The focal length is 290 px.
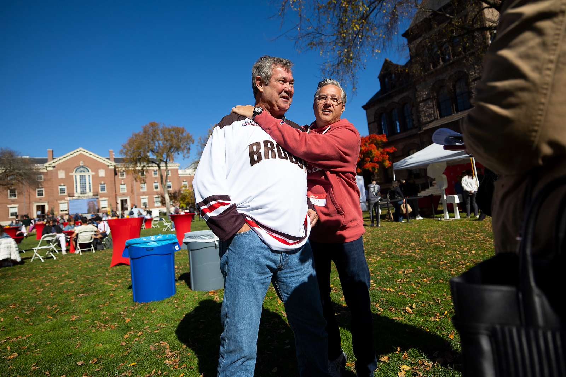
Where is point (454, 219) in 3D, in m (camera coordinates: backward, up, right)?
(-11.32, -1.20, 6.60)

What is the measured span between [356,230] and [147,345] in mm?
3016

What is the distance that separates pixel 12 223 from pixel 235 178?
1727 inches

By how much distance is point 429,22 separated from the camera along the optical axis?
38.5ft

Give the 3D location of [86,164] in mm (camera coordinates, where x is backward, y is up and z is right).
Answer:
(-56500, 4515, -37780)

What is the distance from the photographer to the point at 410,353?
280cm

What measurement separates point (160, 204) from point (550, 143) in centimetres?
6729

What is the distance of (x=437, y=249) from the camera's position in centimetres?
679

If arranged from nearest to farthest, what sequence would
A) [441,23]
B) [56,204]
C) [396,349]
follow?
[396,349]
[441,23]
[56,204]

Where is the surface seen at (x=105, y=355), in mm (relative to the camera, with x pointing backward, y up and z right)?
(-3404, -1937, -2055)

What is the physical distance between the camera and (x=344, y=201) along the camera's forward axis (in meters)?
2.17

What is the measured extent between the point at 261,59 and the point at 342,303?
347cm

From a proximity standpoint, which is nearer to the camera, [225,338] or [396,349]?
[225,338]

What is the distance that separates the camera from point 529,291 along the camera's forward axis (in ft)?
2.11

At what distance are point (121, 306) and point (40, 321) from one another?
1.16m

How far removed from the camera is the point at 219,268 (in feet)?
18.3

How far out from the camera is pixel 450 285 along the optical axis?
75cm

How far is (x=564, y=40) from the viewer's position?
0.68 m

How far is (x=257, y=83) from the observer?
2.08 m

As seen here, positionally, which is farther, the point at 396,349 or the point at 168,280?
the point at 168,280

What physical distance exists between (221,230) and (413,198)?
498 inches

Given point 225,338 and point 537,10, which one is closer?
point 537,10

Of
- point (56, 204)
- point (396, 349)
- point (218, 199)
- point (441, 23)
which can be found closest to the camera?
point (218, 199)
